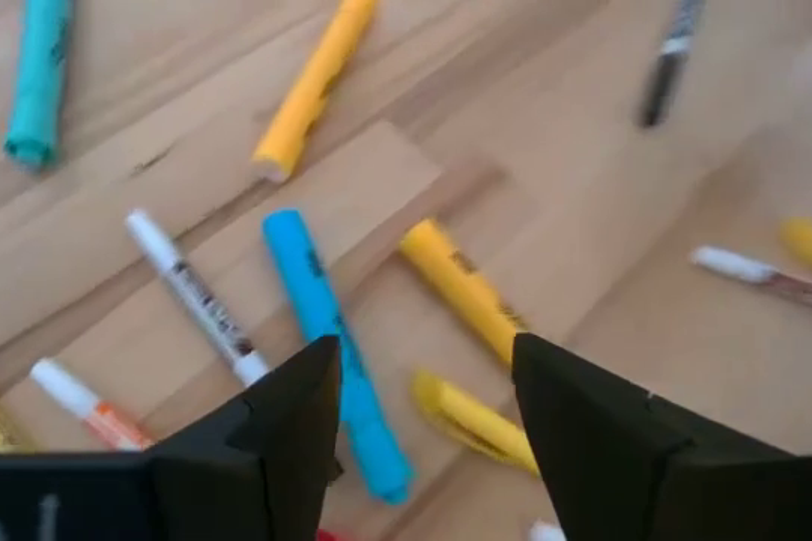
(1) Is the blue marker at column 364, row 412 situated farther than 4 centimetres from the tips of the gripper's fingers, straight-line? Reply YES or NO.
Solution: YES.
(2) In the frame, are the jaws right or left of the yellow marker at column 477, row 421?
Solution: Left.
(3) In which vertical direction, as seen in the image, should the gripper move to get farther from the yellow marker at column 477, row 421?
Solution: Up.
